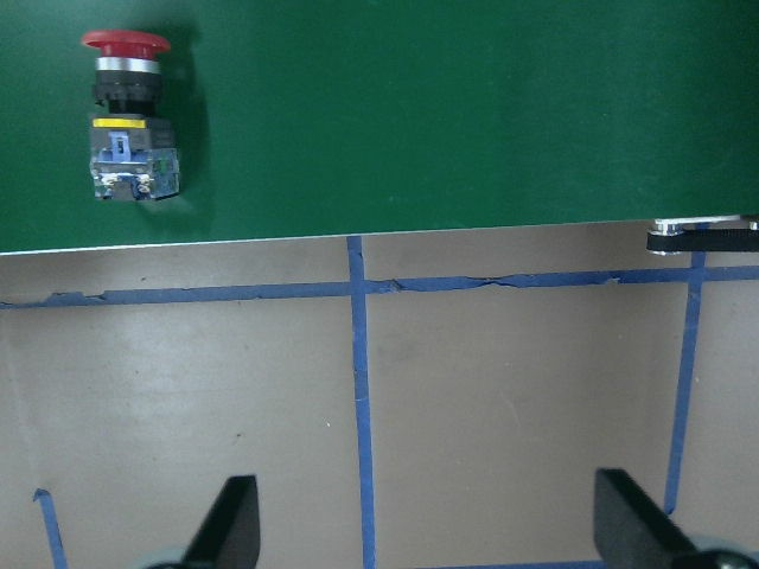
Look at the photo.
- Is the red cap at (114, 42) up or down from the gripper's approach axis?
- up
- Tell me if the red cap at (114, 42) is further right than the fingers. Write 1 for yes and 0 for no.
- 0
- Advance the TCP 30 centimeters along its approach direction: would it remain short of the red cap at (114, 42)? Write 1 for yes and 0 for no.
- 0
